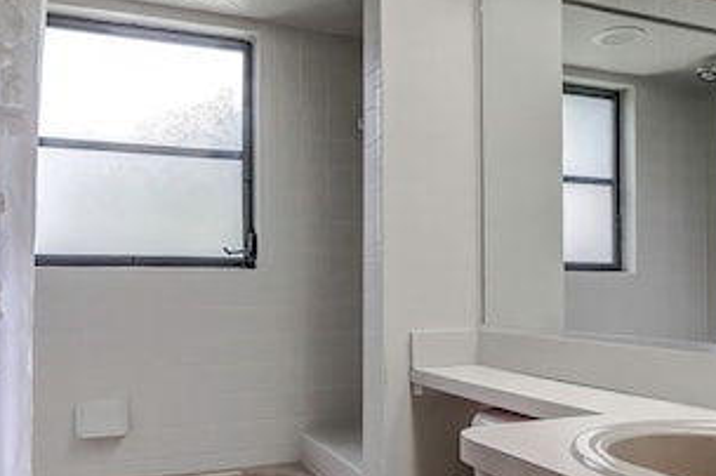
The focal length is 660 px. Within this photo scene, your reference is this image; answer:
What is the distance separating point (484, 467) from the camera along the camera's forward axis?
0.97m

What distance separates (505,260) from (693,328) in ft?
2.06

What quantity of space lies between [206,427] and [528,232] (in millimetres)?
1449

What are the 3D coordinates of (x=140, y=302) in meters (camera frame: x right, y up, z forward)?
(-0.82, -0.25, 2.50)

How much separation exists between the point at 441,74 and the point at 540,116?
330mm

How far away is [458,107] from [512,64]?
0.20 m

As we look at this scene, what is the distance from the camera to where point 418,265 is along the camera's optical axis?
199 cm

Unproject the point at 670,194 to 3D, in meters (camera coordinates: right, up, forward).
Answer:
(0.82, 0.11, 1.72)

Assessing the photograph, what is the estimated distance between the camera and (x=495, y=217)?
205 cm

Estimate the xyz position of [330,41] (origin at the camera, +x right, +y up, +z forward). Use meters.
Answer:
(-0.11, 0.82, 2.85)

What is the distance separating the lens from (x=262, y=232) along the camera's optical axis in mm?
2687

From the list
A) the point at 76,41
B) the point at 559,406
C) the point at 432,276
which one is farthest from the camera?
the point at 76,41

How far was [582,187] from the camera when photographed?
6.31 feet

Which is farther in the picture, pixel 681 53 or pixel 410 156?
pixel 410 156

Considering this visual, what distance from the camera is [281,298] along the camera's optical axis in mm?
2699

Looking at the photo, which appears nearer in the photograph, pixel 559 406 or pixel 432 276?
pixel 559 406

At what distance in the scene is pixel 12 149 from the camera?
5.65 feet

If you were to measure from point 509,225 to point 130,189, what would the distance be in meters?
1.45

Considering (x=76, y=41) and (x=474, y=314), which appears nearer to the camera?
(x=474, y=314)

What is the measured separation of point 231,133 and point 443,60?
1.02 meters

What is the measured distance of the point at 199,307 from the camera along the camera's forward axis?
8.47ft

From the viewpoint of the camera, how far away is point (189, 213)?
2649mm

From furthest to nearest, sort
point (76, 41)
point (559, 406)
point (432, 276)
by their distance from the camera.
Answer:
point (76, 41)
point (432, 276)
point (559, 406)
